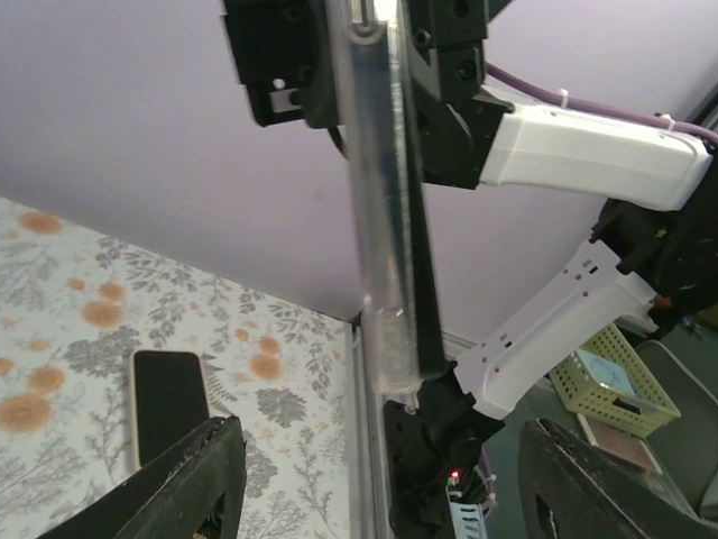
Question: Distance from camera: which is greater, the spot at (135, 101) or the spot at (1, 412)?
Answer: The spot at (135, 101)

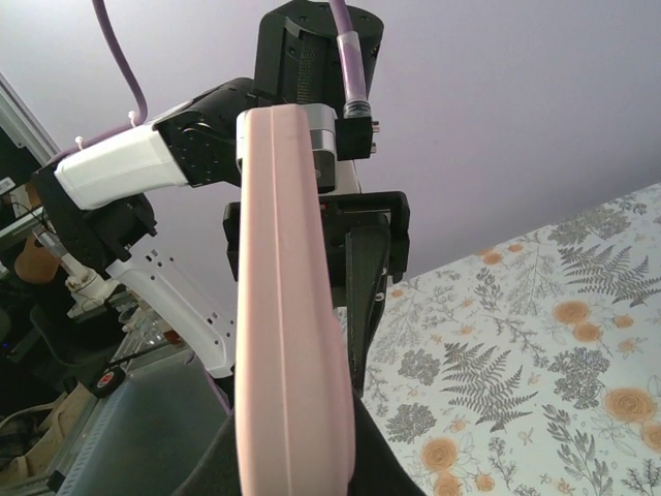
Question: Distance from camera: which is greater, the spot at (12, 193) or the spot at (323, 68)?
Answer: The spot at (12, 193)

